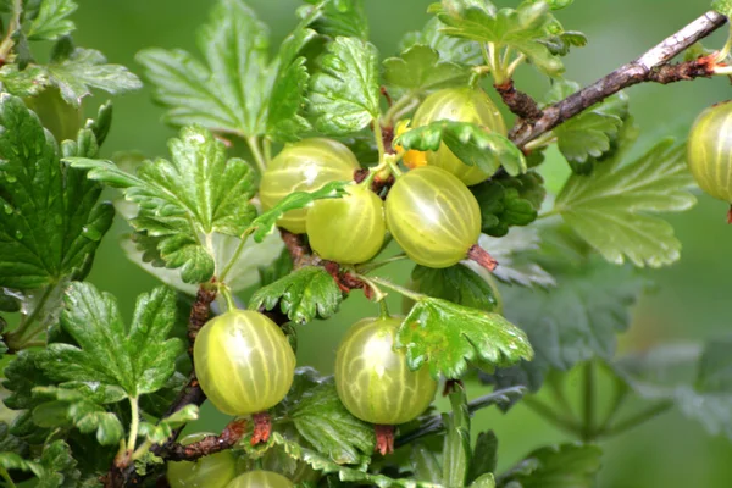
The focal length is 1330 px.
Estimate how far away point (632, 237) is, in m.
0.265
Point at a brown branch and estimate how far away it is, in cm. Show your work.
Location: (628, 77)
Edges: (511, 138), (724, 23)
Apparent size = √((724 − 511)² + (138 − 23)²) = 242 px
Physical size ≈ 4.0 cm
Depth = focal length × physical size ÷ apparent size = 1330 × 4.0 ÷ 242 = 22.0 cm
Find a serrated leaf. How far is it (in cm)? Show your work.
Location: (186, 198)
Edges: (68, 159), (244, 229)
Apparent size = √((244 − 68)² + (229 − 159)²) = 189 px
Physical size ≈ 3.1 cm
Depth = focal length × physical size ÷ apparent size = 1330 × 3.1 ÷ 189 = 21.8 cm
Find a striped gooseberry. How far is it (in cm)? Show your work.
Location: (380, 375)
Edges: (351, 327), (408, 421)
Apparent size = √((408 − 351)² + (421 − 327)²) = 110 px
Physical size ≈ 1.8 cm
Depth = focal length × physical size ÷ apparent size = 1330 × 1.8 ÷ 110 = 21.8 cm
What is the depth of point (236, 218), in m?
0.222
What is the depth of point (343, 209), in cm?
21.4
